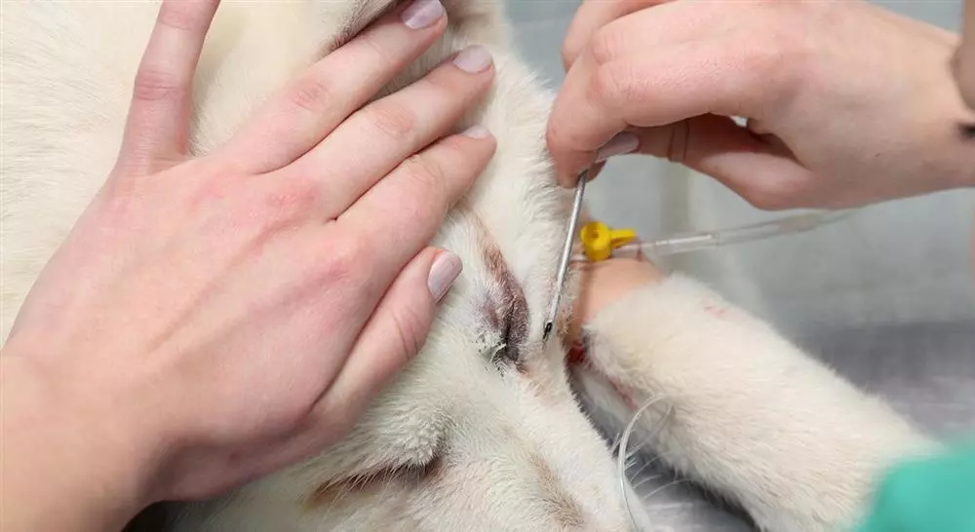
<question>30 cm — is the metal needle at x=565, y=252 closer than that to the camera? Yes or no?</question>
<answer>no</answer>
